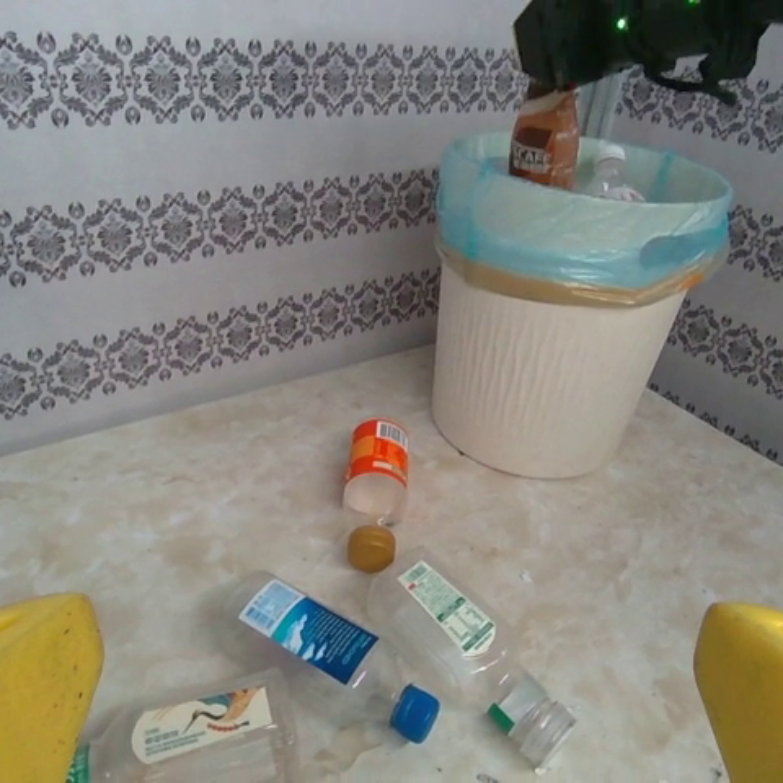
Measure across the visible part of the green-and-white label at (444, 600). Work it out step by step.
Actual size: about 7.6 cm
Endpoints: (414, 566), (488, 649)
Size in pixels = sqrt((488 - 414)^2 + (649 - 566)^2) = 111 px
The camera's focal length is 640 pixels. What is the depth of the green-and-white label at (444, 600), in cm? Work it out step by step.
Depth = focal length * actual size / size in pixels = 640 * 7.6 / 111 = 43.8 cm
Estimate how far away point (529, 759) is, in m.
0.42
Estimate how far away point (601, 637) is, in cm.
51.3
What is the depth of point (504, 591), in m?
0.54
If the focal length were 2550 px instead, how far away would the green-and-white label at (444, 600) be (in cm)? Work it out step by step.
Depth = focal length * actual size / size in pixels = 2550 * 7.6 / 111 = 174.6 cm
